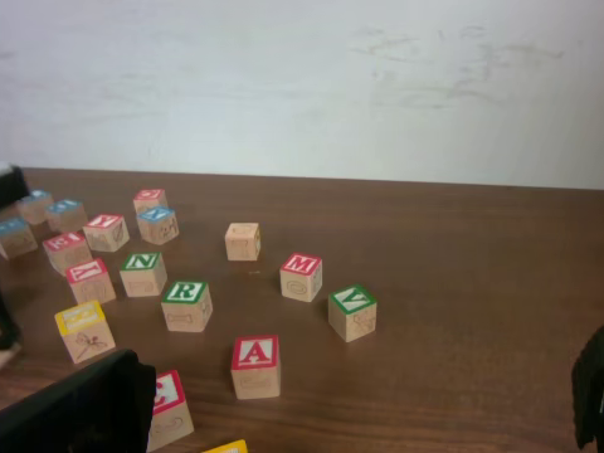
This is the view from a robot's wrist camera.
Operator: Rotate the picture 90 degrees clockwise. Does the block at (254, 360) end up below or above the cube at (82, 322)?
Robot: below
Operator: If we cropped this photo down to only its left half, would the cube at (82, 322) still be in it?
Robot: yes
